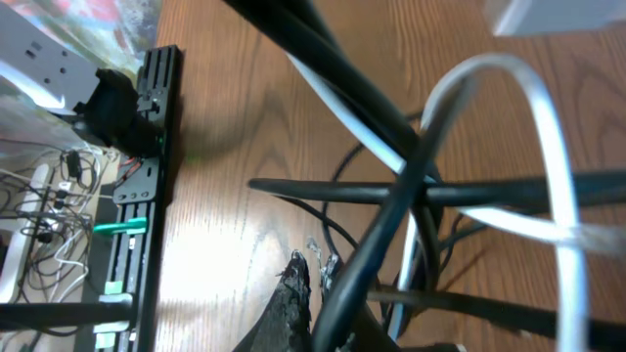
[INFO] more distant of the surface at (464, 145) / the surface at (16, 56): the surface at (464, 145)
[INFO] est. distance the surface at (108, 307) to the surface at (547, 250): 54.7 centimeters
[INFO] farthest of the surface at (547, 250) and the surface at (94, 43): the surface at (94, 43)
